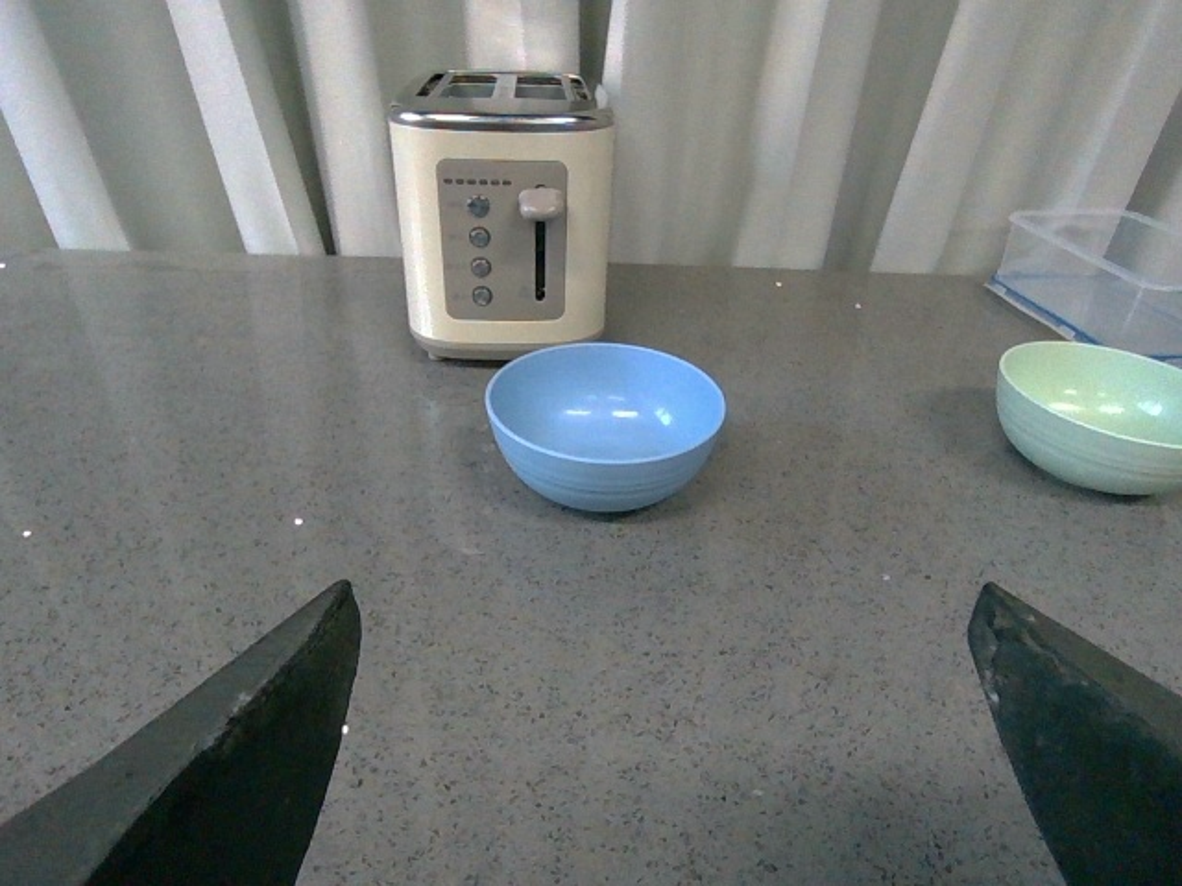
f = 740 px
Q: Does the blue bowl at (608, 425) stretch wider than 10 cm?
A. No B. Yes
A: B
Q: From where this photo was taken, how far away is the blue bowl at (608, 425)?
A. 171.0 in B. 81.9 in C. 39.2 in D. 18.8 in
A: D
